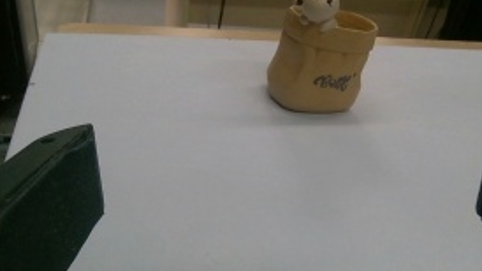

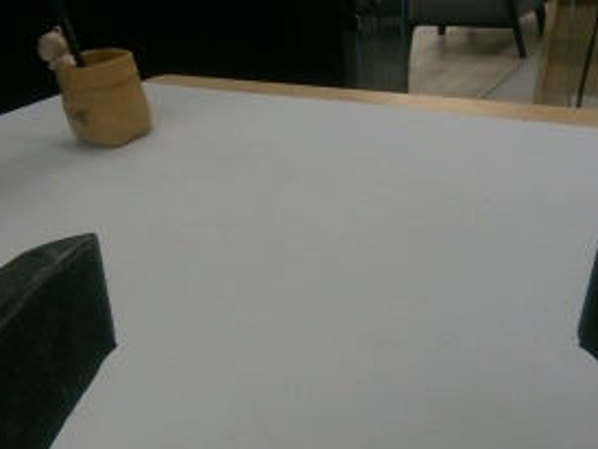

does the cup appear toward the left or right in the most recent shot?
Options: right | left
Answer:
left
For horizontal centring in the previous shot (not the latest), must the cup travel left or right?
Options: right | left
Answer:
left
